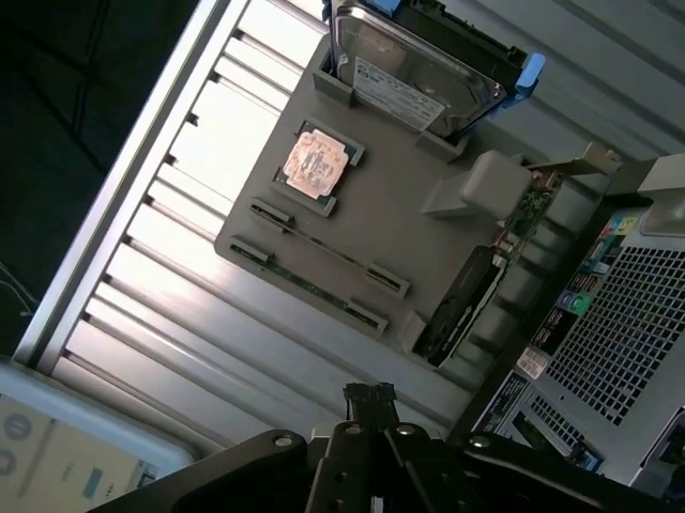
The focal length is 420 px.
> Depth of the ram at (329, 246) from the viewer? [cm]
35.5 centimetres
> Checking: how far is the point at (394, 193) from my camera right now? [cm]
35.1 centimetres
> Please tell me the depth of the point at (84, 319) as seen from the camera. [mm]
375 millimetres
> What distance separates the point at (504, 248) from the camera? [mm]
295 millimetres
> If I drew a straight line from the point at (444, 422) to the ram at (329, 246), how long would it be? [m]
0.189 metres
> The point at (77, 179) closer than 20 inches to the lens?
no
